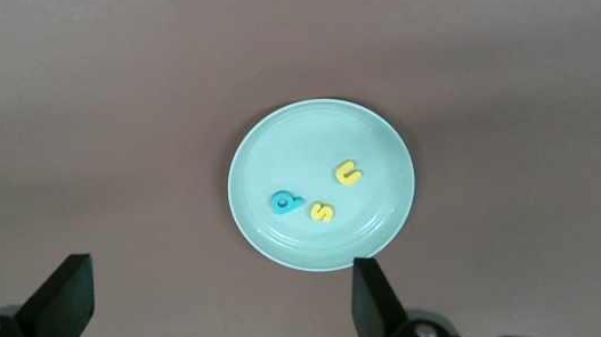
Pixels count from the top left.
<question>I need the approach-axis distance from the fingertips to the blue plate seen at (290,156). Use cm. Tell me briefly.</question>
<answer>About 31.6 cm.</answer>
<question>left or right of the jaws: the blue plate
Tell me briefly.</question>
<answer>Right.</answer>
